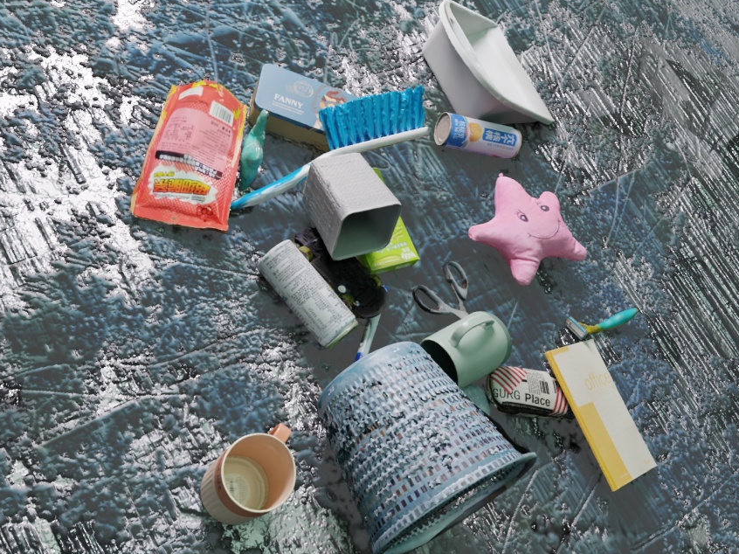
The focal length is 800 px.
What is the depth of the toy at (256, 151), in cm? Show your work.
Edges: (259, 113), (247, 189)
Real size across the line of sight ≈ 10.5 cm
Size in the image = √((259 − 247)² + (189 − 113)²) = 77 px
Distance from the camera = focal length × real size ÷ size in the image = 800 × 10.5 ÷ 77 = 109.1 cm
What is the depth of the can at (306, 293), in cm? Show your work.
Edges: (270, 249), (343, 337)
Real size across the line of sight ≈ 14.9 cm
Size in the image = √((343 − 270)² + (337 − 249)²) = 114 px
Distance from the camera = focal length × real size ÷ size in the image = 800 × 14.9 ÷ 114 = 104.6 cm
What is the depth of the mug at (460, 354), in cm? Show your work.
Edges: (439, 365), (507, 328)
Real size across the line of sight ≈ 10.4 cm
Size in the image = √((507 − 439)² + (365 − 328)²) = 77 px
Distance from the camera = focal length × real size ÷ size in the image = 800 × 10.4 ÷ 77 = 108.1 cm
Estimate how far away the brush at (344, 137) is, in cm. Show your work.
Edges: (229, 205), (426, 126)
Real size across the line of sight ≈ 29.4 cm
Size in the image = √((426 − 229)² + (205 − 126)²) = 212 px
Distance from the camera = focal length × real size ÷ size in the image = 800 × 29.4 ÷ 212 = 110.9 cm
